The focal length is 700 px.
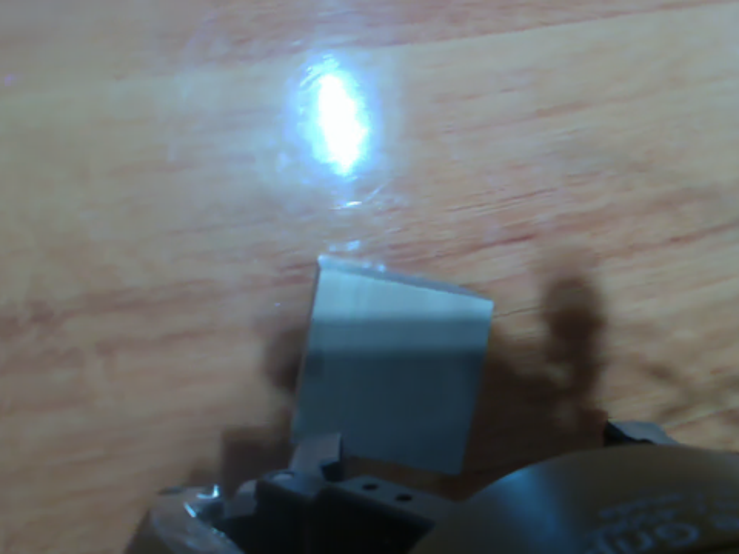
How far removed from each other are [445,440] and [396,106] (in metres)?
0.133

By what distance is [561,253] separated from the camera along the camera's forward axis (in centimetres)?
29.2

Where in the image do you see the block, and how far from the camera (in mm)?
(391, 370), 229 mm

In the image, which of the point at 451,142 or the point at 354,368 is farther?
the point at 451,142

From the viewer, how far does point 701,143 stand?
0.294 meters

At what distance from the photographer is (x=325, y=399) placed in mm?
228

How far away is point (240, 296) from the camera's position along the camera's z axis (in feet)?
0.924

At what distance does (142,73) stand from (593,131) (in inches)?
7.19

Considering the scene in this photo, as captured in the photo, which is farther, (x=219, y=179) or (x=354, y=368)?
(x=219, y=179)

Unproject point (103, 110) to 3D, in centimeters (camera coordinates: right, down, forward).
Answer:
(-10.4, -6.6, 27.2)

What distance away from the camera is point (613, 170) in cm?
29.1

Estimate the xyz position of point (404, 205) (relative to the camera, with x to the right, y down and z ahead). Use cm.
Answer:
(1.4, -2.9, 28.5)

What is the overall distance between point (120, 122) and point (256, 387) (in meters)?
0.119

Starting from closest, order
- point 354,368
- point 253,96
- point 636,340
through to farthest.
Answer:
point 354,368
point 253,96
point 636,340

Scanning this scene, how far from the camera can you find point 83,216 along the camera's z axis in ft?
0.899

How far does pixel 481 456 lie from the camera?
295mm

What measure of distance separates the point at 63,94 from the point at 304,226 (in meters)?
0.106

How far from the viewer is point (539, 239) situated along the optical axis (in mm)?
291
